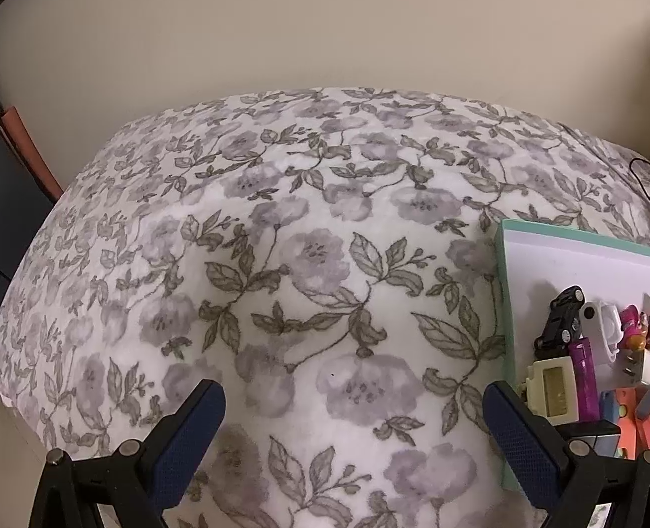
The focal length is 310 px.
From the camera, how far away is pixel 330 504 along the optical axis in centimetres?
16.8

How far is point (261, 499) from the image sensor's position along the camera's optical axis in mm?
175

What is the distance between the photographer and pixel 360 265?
10.98 inches

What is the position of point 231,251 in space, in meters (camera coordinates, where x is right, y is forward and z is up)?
(-0.098, 0.314, 0.014)

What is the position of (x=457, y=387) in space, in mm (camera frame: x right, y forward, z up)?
(101, 204, -93)

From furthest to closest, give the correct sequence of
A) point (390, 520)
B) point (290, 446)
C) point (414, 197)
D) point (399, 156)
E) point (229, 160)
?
point (229, 160), point (399, 156), point (414, 197), point (290, 446), point (390, 520)

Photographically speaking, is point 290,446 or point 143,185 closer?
point 290,446

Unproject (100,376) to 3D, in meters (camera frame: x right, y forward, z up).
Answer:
(-0.251, 0.253, -0.113)

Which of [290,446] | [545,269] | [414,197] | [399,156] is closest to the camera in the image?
[290,446]

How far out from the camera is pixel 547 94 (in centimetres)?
38.5

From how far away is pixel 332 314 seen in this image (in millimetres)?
255

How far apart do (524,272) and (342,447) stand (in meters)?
0.223

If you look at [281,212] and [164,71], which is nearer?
[281,212]

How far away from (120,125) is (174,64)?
0.310m

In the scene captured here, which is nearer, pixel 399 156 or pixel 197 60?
pixel 399 156

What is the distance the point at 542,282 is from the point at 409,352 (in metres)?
0.149

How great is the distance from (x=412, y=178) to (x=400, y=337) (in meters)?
0.189

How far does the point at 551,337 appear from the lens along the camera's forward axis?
189 mm

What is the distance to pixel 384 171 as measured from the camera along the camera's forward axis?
34.3cm

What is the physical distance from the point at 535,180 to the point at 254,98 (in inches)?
20.24

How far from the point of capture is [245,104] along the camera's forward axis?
530 mm

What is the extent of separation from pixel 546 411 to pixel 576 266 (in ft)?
0.547

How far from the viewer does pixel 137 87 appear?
0.595m
